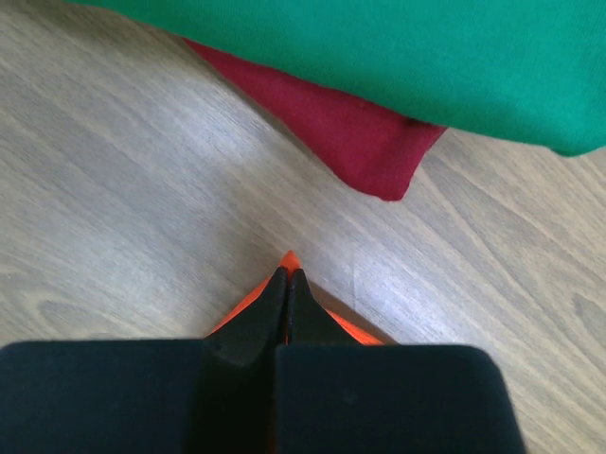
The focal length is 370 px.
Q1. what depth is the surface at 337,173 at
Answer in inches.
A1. That's 5.2 inches.

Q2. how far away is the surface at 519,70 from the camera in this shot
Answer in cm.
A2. 9.9 centimetres from the camera.

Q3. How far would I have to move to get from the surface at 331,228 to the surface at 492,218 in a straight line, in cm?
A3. Somewhere around 8.4 centimetres.

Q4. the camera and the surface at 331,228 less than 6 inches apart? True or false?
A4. false

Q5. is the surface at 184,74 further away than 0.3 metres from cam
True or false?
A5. false

